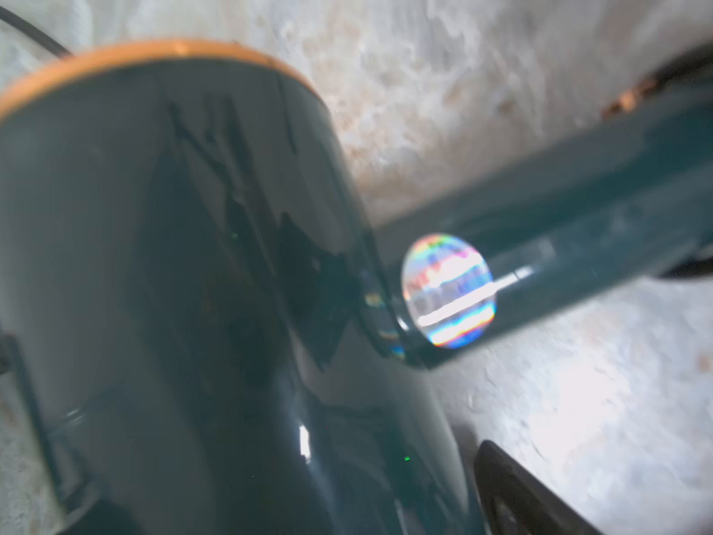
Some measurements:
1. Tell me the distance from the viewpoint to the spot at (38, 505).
It's about 9.8 cm away.
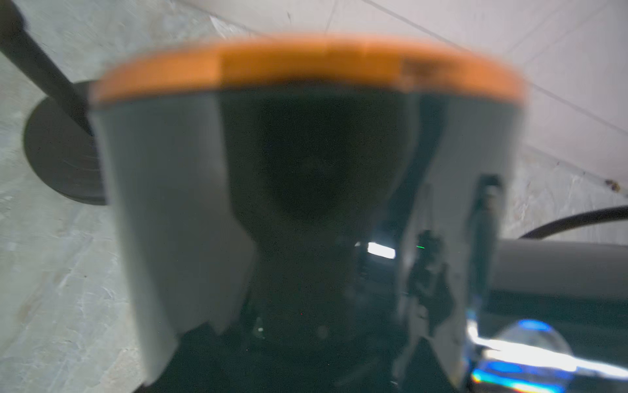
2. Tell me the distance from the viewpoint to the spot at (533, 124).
It's about 39.7 cm away.
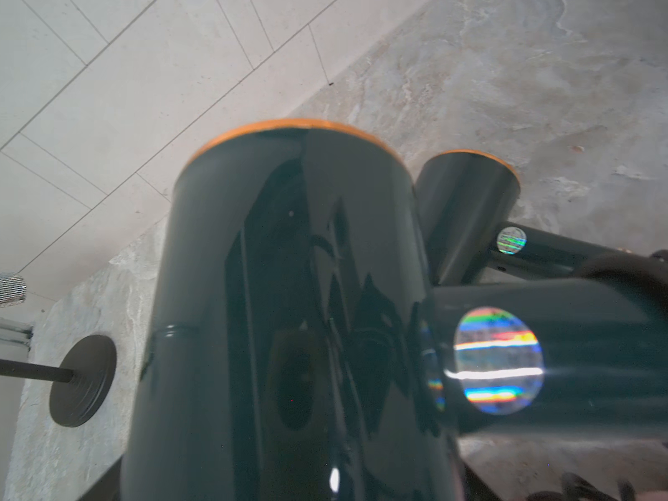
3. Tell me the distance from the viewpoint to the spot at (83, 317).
It's about 39.8 cm away.
